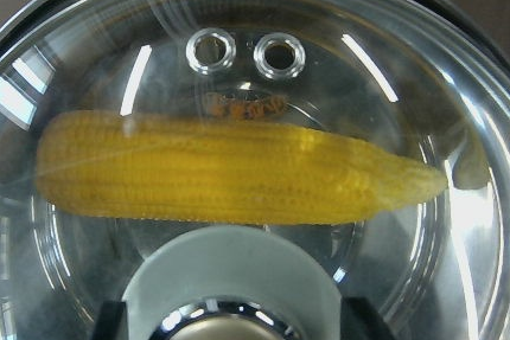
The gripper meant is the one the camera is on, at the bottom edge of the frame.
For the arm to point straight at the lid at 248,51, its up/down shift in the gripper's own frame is 82 mm up.
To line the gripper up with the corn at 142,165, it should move 33 mm to the left and 34 mm up.
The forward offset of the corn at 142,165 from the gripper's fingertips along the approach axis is 76 mm.
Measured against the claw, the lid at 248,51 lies right.
